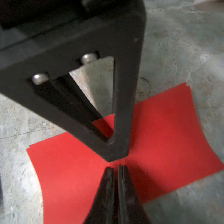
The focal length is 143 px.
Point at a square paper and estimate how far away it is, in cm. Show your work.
Pixel: (166, 136)
Edges: (42, 193), (201, 128)
Span in pixels = sqrt((201 - 42)**2 + (193 - 128)**2) = 172 px
Real span ~ 11.9 cm
Depth = focal length * real span / span in pixels = 143 * 11.9 / 172 = 9.9 cm
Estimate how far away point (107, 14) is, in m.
0.05
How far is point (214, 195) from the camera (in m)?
0.09
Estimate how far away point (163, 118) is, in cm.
10.6
